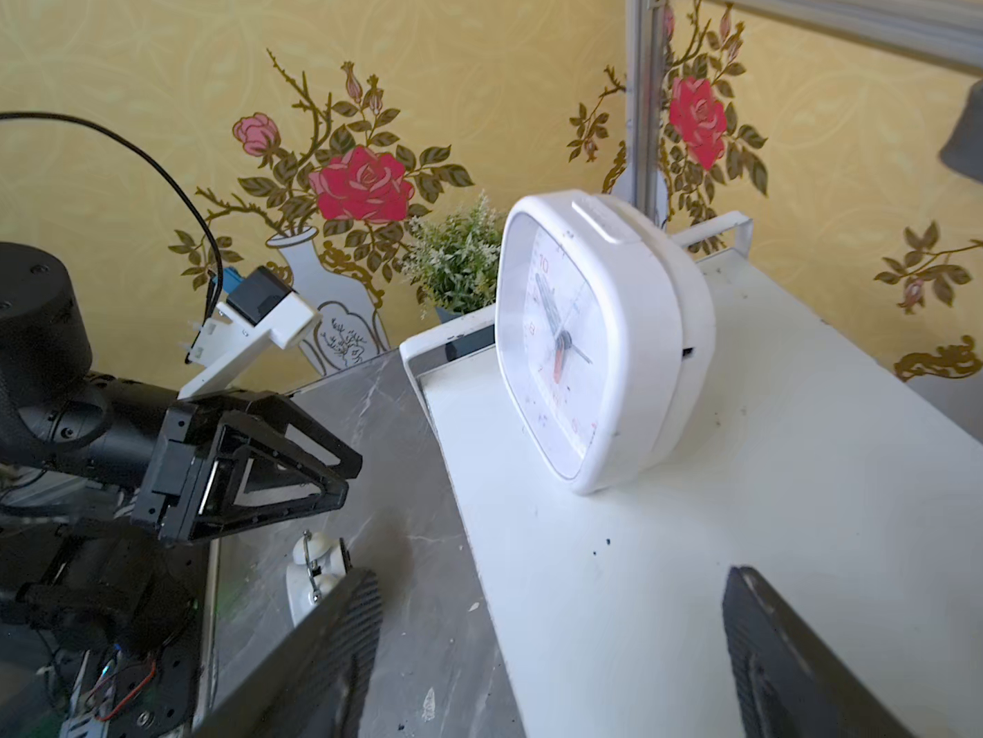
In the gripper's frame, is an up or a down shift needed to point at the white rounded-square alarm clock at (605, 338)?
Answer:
Move the gripper up.
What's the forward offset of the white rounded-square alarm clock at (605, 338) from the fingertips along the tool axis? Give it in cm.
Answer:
Around 5.4 centimetres forward.
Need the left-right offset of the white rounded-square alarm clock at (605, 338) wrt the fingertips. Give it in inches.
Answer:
It comes to 0.7 inches right.
